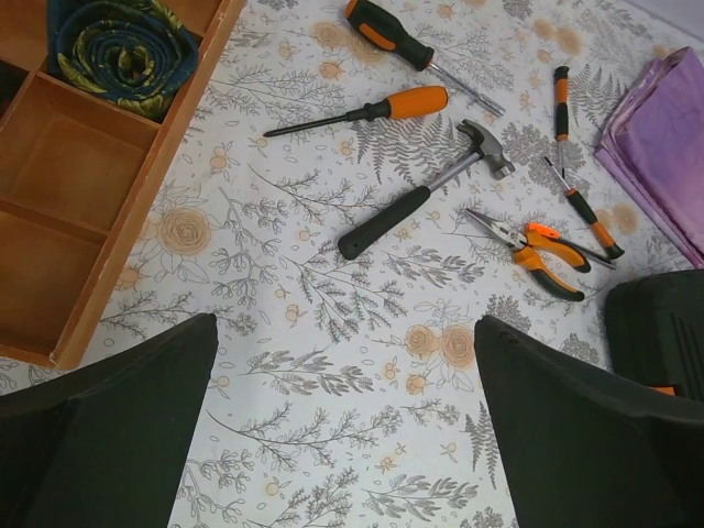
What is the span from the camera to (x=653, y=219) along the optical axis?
524 mm

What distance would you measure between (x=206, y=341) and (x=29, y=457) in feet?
0.250

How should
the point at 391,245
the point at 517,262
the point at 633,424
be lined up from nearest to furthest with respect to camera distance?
the point at 633,424, the point at 391,245, the point at 517,262

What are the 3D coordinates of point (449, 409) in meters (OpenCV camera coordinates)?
(0.085, 0.126, 0.384)

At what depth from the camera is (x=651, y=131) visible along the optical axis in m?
0.532

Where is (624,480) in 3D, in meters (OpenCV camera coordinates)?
(0.043, 0.034, 0.068)

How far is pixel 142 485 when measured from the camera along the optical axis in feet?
0.320

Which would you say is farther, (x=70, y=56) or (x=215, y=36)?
(x=215, y=36)

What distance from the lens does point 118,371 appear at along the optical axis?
0.093 meters

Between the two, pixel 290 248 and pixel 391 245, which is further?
pixel 391 245

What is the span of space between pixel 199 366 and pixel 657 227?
58.8 cm

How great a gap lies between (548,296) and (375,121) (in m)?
0.254

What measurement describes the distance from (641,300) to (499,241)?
15.3 cm

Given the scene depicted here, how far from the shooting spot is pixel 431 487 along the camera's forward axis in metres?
0.365

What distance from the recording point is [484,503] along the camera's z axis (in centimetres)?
37.9

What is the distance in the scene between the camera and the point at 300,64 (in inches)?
15.71

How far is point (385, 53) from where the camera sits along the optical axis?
17.15 inches
